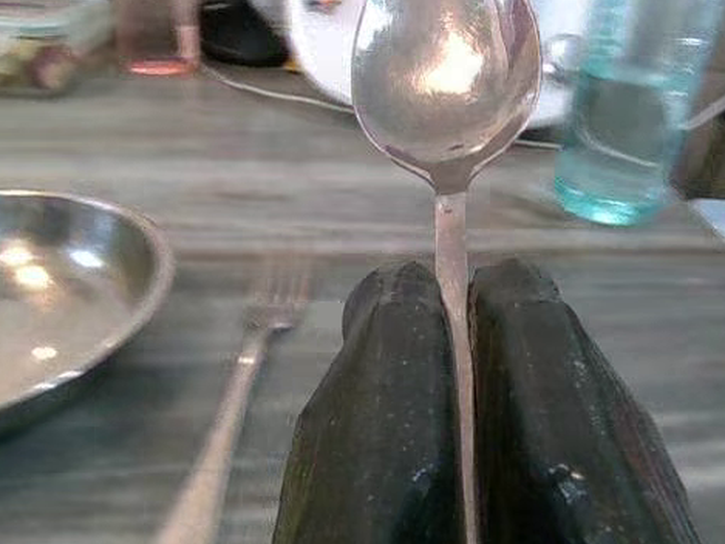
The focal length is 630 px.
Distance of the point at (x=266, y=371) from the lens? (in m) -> 0.238 meters
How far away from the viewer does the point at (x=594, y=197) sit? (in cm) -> 37.2 centimeters
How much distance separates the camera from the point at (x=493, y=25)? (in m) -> 0.119 meters
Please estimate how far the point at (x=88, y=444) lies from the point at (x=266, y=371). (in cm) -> 6.4 centimeters
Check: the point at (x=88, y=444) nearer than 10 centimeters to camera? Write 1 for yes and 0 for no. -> 0
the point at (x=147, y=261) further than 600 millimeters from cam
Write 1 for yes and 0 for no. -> 0
